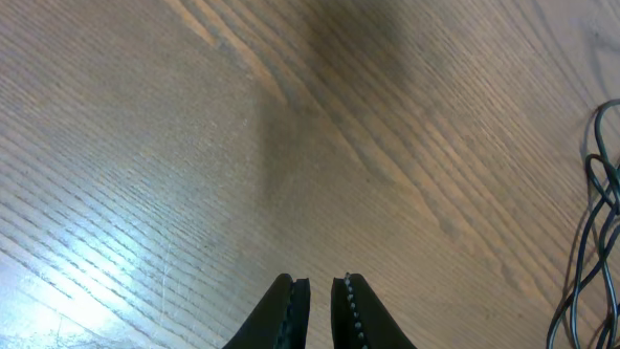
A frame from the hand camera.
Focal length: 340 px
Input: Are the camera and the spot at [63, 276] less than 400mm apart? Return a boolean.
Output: True
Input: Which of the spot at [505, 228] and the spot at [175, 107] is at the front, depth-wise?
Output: spot at [175, 107]
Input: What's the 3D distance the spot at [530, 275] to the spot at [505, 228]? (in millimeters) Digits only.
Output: 56
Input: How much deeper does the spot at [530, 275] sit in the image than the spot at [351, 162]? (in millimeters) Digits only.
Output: 53
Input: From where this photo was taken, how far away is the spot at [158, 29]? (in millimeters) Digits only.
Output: 221
